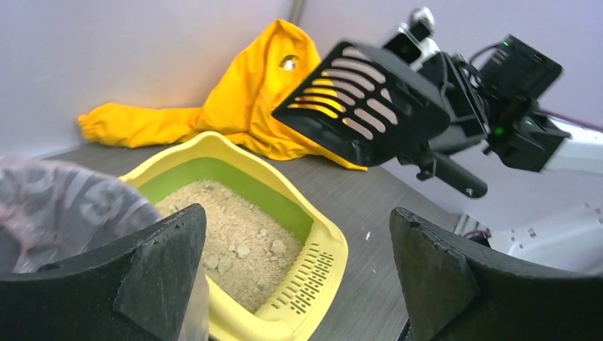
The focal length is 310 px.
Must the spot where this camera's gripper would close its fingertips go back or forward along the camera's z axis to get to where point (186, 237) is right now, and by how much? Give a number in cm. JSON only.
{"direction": "back", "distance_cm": 2.6}

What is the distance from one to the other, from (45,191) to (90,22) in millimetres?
435

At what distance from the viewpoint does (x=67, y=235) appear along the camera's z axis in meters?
0.26

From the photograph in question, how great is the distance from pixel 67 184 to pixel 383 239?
597mm

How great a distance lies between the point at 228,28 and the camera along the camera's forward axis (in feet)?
2.59

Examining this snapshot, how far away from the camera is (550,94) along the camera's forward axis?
25.27 inches

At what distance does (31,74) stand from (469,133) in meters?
0.68

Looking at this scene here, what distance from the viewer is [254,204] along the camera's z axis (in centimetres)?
62.1

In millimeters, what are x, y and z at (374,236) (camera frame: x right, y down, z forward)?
(166, 144, 695)

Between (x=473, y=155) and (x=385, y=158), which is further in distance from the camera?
(x=473, y=155)

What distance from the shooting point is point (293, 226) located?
0.60m

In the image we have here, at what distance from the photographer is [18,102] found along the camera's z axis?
1.732 feet

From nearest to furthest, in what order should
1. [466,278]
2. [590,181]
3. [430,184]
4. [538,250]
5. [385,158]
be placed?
[466,278]
[385,158]
[538,250]
[590,181]
[430,184]

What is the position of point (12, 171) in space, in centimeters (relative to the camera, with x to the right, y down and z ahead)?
(-23.6, -0.1, 24.8)

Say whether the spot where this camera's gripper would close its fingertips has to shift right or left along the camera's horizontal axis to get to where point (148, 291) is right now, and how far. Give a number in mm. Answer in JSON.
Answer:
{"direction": "left", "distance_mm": 44}

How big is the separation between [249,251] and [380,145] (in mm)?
358

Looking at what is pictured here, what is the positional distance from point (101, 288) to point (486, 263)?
0.09 meters

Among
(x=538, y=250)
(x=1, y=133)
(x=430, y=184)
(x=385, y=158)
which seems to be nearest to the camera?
(x=385, y=158)

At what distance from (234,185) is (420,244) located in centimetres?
54.3

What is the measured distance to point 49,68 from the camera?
1.757ft

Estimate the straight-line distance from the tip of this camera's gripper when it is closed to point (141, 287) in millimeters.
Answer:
77

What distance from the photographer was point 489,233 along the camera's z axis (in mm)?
560

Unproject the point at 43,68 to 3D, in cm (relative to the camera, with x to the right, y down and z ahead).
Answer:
(-45.0, -18.1, 52.8)

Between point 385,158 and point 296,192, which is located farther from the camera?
point 296,192

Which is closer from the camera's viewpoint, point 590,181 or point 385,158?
point 385,158

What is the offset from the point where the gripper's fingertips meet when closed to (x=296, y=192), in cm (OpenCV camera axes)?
(-0.5, 1.8, 39.6)

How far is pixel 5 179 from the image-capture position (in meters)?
0.24
